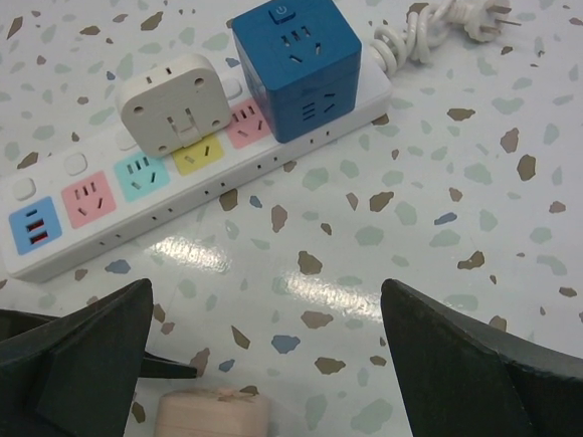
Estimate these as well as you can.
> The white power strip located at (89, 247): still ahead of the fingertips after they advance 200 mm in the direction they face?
no
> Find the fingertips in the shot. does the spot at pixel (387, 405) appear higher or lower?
lower
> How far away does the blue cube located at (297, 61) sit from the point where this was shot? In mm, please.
218 mm
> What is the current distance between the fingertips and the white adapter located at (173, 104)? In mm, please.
148 mm
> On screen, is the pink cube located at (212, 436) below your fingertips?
yes
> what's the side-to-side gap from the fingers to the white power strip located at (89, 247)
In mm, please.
left 125 mm
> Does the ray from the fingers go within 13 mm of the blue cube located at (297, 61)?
no
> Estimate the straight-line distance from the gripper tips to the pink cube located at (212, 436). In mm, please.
100 mm
